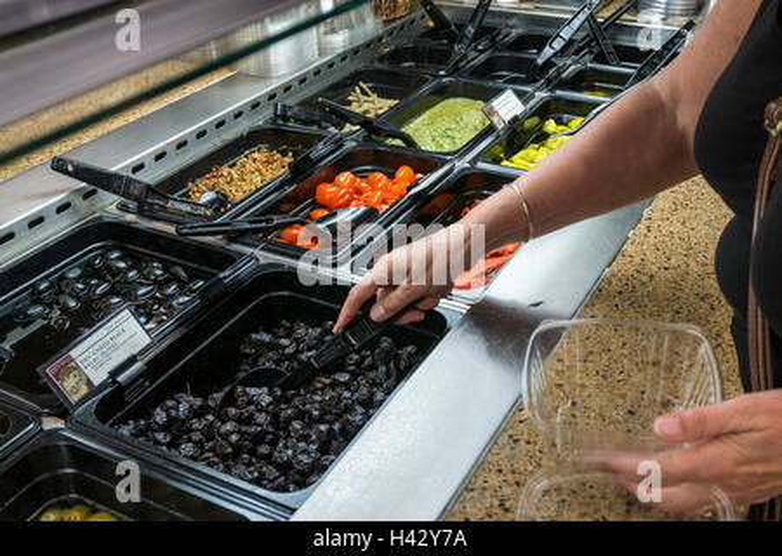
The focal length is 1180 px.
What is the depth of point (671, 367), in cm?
78.4
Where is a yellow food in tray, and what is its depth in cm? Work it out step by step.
Position in the image: (541, 146)
Edge pixels: (504, 165), (583, 119)
Apparent size = √((583 - 504)² + (165 - 119)²) = 91 px
Real size ≈ 10.2 cm
Distance = focal length × real size / apparent size = 1180 × 10.2 / 91 = 132.3 cm
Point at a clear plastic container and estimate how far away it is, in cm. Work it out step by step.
Position in the image: (612, 503)
Edge pixels: (522, 497), (734, 509)
Apparent size = √((734 - 522)² + (509 - 497)²) = 212 px
Real size ≈ 13.4 cm
Distance = focal length × real size / apparent size = 1180 × 13.4 / 212 = 74.6 cm
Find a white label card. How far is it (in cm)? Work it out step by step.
Position in the image: (98, 357)
Edge pixels: (58, 388), (139, 324)
Apparent size = √((139 - 58)² + (388 - 324)²) = 103 px
Real size ≈ 8.0 cm
Distance = focal length × real size / apparent size = 1180 × 8.0 / 103 = 91.7 cm
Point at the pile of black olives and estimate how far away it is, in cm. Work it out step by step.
Position in the image: (277, 414)
Edge pixels: (120, 431), (416, 362)
Apparent size = √((416 - 120)² + (431 - 362)²) = 304 px
Real size ≈ 24.2 cm
Distance = focal length × real size / apparent size = 1180 × 24.2 / 304 = 93.9 cm
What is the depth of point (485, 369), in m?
0.879
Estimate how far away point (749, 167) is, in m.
0.792
